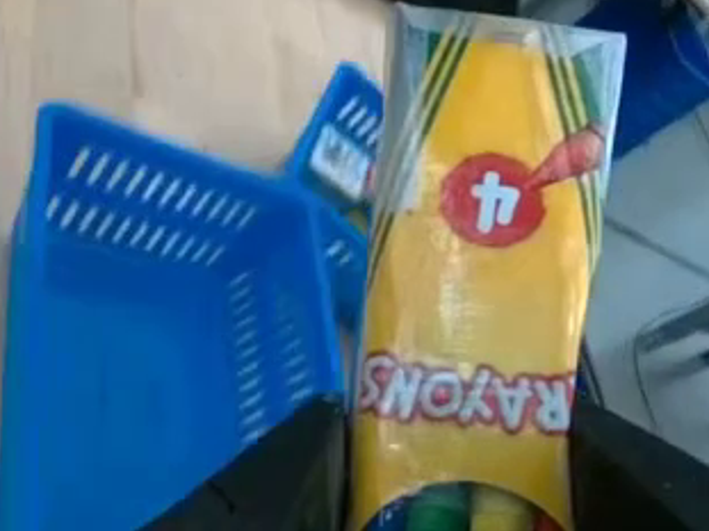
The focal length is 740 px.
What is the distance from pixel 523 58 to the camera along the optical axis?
0.317 ft

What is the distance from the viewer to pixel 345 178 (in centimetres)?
38.4

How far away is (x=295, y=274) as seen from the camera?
29.9 cm

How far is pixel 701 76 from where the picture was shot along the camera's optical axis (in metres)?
3.339

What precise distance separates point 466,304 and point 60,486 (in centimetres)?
19.5

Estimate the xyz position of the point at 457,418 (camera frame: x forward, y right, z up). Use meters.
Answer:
(0.091, 0.013, -0.019)

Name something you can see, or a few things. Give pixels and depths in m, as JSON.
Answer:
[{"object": "yellow crayon packet", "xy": [470, 381], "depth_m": 0.092}]

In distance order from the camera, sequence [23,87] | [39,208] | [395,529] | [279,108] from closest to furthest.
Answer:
[395,529]
[39,208]
[23,87]
[279,108]

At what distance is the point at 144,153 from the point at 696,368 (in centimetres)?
334.4

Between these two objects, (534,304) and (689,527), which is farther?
(534,304)

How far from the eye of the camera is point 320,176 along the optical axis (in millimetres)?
372

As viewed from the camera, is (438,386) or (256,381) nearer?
(438,386)

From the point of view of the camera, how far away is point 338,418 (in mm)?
93

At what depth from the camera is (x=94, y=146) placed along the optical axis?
0.259m

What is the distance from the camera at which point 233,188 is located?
0.961 feet

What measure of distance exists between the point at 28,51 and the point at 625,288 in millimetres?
2969

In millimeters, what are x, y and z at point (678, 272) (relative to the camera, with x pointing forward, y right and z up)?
(3480, 1561, -34)

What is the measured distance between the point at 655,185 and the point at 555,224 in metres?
4.103
